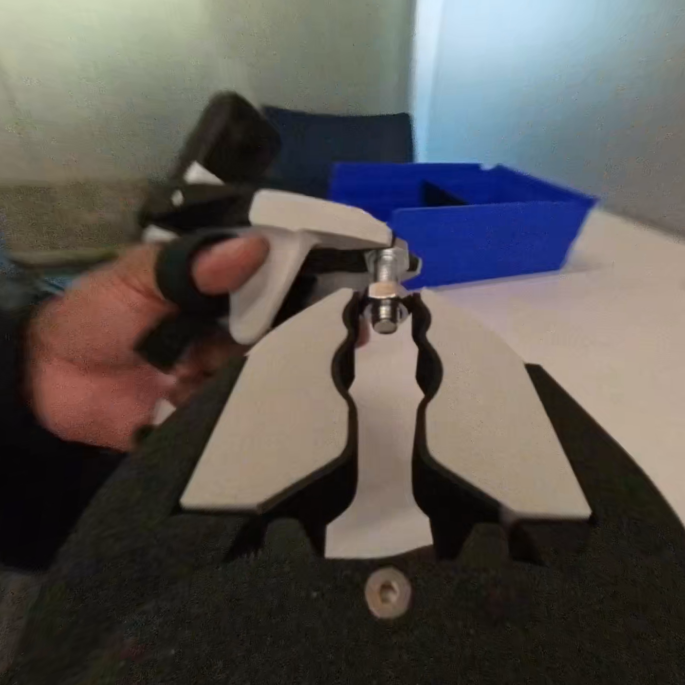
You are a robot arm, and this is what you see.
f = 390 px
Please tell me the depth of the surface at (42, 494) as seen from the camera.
It's about 0.214 metres away.
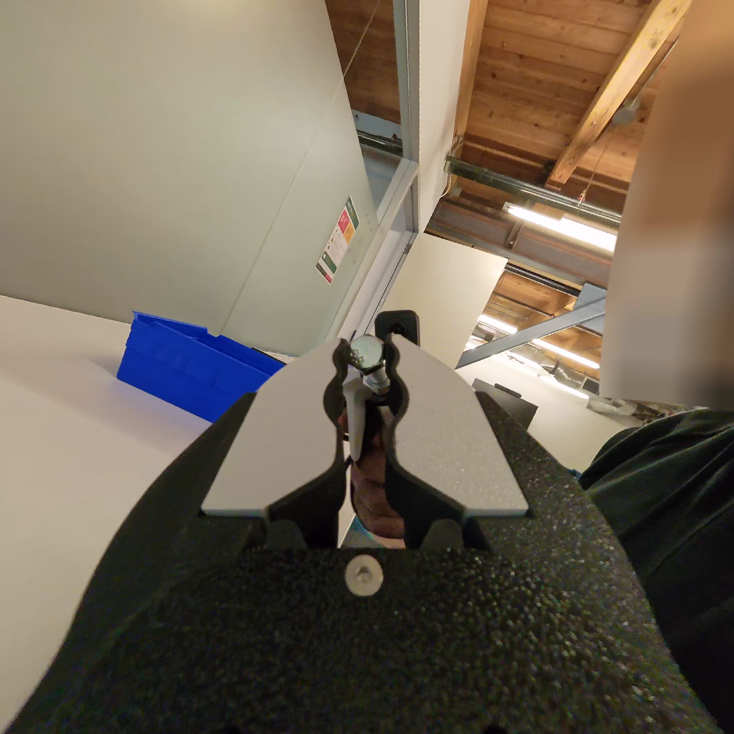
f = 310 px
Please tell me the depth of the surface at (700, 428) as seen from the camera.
It's about 0.270 metres away.
